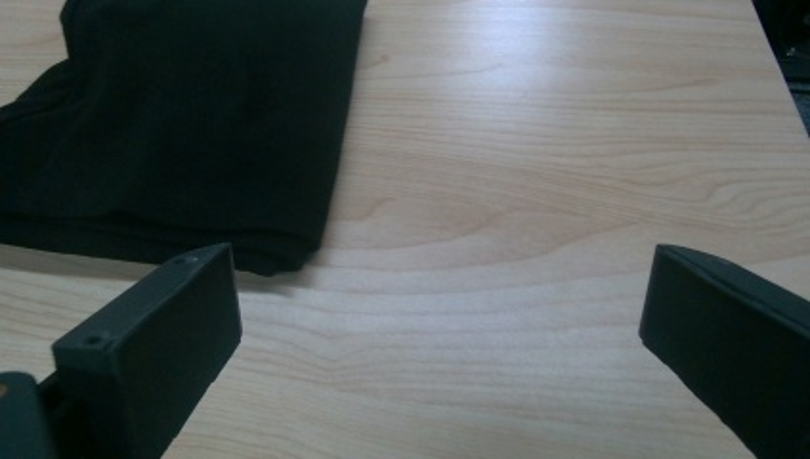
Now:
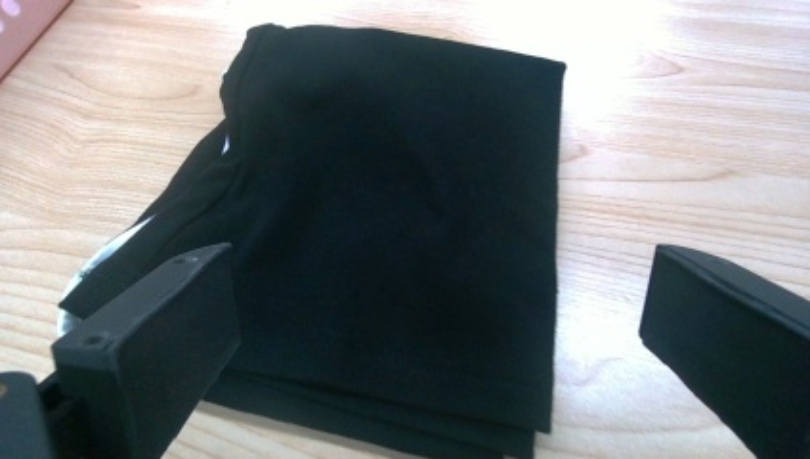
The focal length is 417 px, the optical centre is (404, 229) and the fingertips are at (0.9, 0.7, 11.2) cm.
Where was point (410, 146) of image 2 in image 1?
[223, 50]
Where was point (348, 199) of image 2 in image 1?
[167, 91]
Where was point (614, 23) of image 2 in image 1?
out of view
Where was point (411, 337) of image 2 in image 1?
[207, 182]
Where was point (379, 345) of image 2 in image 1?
[178, 188]
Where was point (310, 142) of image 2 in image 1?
[134, 49]
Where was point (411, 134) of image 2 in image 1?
[225, 41]
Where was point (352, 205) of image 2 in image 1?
[170, 95]
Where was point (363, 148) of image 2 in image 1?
[182, 51]
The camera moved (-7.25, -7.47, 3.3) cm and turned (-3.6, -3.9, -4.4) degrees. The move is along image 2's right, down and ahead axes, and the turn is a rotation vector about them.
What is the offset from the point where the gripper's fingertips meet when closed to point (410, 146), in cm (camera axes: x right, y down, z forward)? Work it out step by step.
Same point in image 1: (223, 50)
Lens distortion: small
With the camera's turn undone = (223, 50) rotated by (3.6, 3.9, 4.4) degrees = (266, 11)
Shift in x = 266 - 410 = -144 px
Pixels from centre = 266 - 404 = -138 px
Depth = (focal length * move right - pixels from centre * move ahead) / shift = (417 * (-7.25) - (-138) * 3.3) / (-144) = (-3023.25 - (-455.4)) / (-144) = -2567.85 / (-144) = 17.8 cm
Right of the camera = (x - centre x) * depth / focal length = (410 - 404) * 17.8 / 417 = 0.3 cm
Down from the camera = (y - centre y) * depth / focal length = (146 - 229) * 17.8 / 417 = -3.5 cm
Offset = (right, down, depth) - fingertips = (0.3, -3.5, 17.8) - (0.9, 0.7, 11.2) = (-0.6, -4.2, 6.6) cm
Between the fingers? no
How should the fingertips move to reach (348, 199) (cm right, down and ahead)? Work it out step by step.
Same point in image 1: (167, 91)
Lens distortion: small
With the camera's turn undone = (167, 91) rotated by (3.6, 3.9, 4.4) degrees = (210, 50)
Shift in y = 50 - 199 = -149 px
Pixels from centre = 50 - 229 = -179 px
Depth = (focal length * move down - pixels from centre * move ahead) / shift = (417 * (-7.47) - (-179) * 3.3) / (-149) = (-3114.99 - (-590.7)) / (-149) = -2524.29 / (-149) = 16.9 cm
Right of the camera = (x - centre x) * depth / focal length = (348 - 404) * 16.9 / 417 = -2.3 cm
Down from the camera = (y - centre y) * depth / focal length = (199 - 229) * 16.9 / 417 = -1.2 cm
Offset = (right, down, depth) - fingertips = (-2.3, -1.2, 16.9) - (0.9, 0.7, 11.2) = (-3.2, -1.9, 5.7) cm
Between the fingers? no
